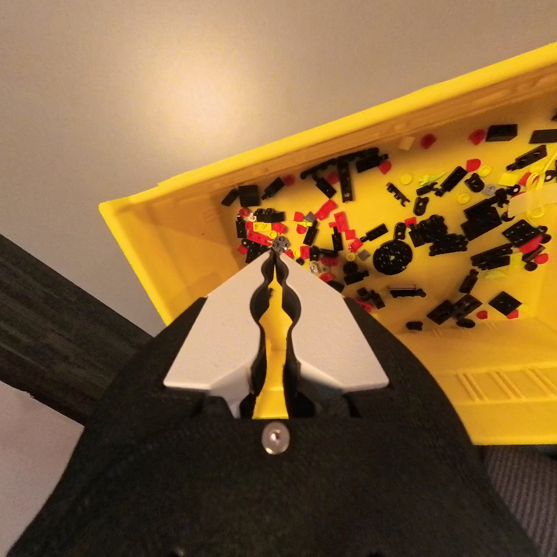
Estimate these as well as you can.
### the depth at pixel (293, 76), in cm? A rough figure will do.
Approximately 16 centimeters.

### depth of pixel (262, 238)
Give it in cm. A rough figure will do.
It's 21 centimeters away.

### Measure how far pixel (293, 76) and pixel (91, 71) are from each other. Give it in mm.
Straight line: 150 millimeters.

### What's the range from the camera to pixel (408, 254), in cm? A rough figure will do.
The camera is 20 centimeters from pixel (408, 254).

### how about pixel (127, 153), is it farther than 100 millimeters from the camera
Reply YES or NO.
YES

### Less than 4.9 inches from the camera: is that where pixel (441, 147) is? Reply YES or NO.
NO

